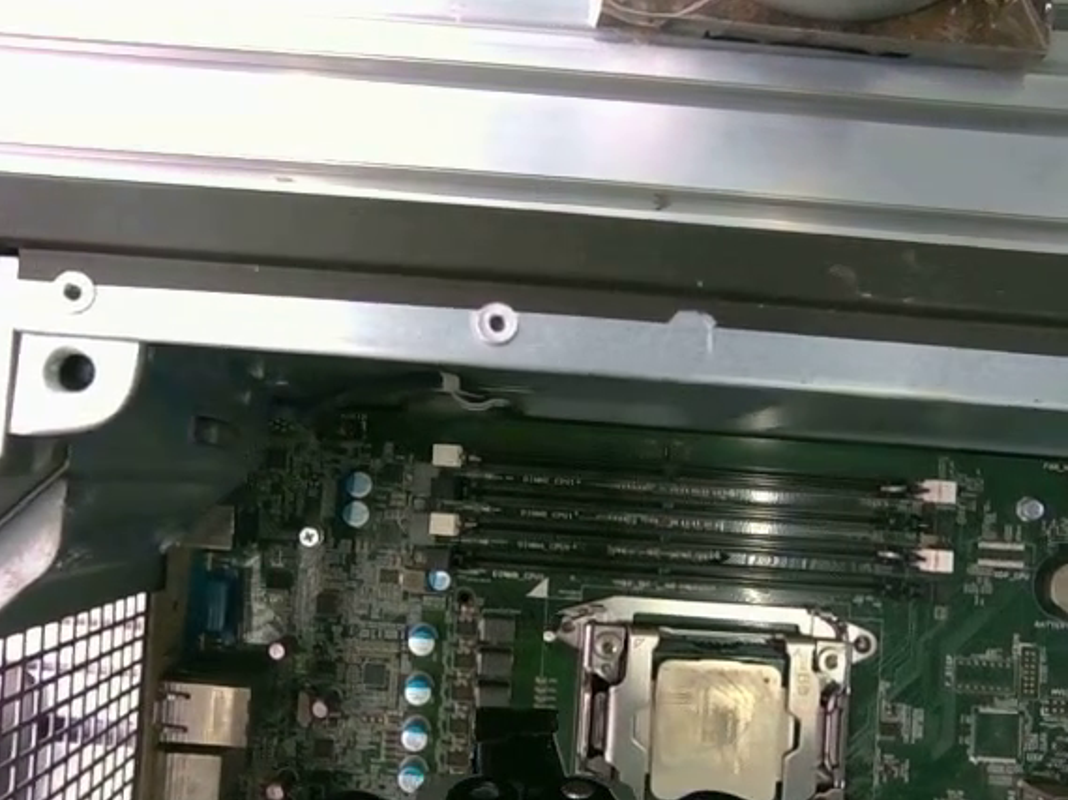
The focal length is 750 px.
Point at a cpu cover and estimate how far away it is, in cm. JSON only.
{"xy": [615, 692], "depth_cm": 22.6}
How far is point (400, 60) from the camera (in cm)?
26.5
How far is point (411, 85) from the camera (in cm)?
26.5
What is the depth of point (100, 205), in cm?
8.6
